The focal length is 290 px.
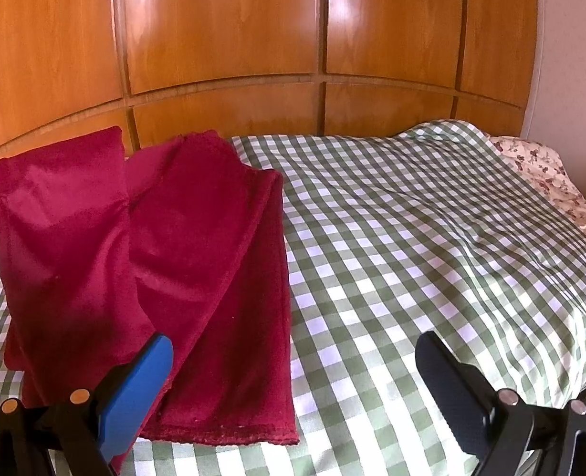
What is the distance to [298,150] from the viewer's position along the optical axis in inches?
19.28

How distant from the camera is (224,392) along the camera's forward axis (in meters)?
0.169

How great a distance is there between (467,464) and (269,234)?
27.7 centimetres

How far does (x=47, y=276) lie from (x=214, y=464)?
169mm

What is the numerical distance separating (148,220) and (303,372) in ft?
0.677

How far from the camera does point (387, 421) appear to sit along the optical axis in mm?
160

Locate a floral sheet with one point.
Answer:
(570, 192)

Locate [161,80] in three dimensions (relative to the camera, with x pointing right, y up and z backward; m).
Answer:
(-0.244, 0.298, -0.447)

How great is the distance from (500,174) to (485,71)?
14.23 inches

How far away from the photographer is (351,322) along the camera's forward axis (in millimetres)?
228

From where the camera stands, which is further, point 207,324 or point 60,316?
point 207,324

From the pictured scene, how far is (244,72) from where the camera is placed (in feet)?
1.591

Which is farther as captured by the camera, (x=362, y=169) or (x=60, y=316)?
(x=362, y=169)

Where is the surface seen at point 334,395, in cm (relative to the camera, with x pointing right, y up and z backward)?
(2.9, -10.8, -17.9)

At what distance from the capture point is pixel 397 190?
1.391 ft

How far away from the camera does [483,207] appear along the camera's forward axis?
0.384 m

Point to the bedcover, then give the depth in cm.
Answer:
(436, 268), 27.2 cm

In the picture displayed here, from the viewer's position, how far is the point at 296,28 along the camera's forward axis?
0.454 meters

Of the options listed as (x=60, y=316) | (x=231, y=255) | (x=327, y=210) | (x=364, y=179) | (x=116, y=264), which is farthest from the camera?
(x=364, y=179)
